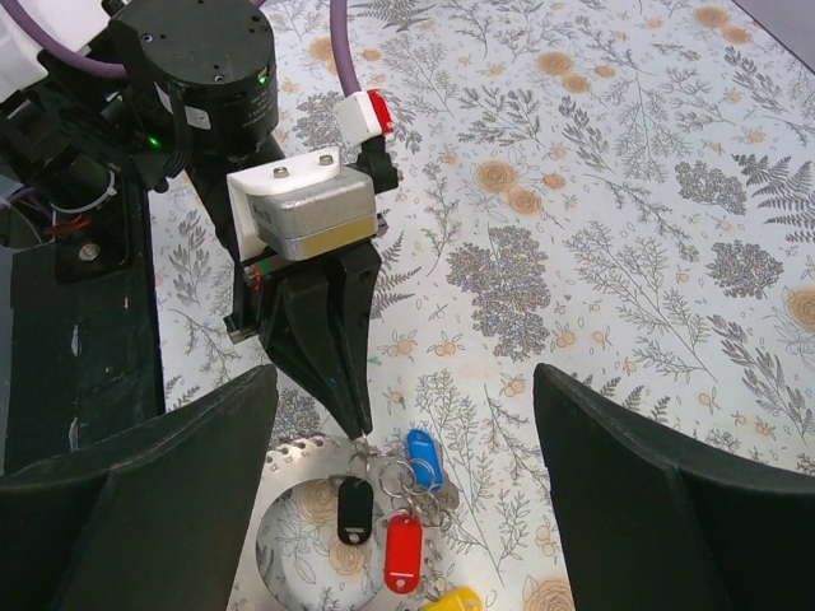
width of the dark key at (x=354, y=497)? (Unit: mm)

approximately 21 millimeters

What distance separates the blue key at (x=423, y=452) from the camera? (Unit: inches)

approximately 13.6 inches

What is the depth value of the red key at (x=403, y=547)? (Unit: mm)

approximately 303 millimeters

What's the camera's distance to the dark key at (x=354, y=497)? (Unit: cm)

approximately 31.0 centimeters

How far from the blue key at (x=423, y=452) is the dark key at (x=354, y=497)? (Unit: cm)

approximately 5.9 centimeters

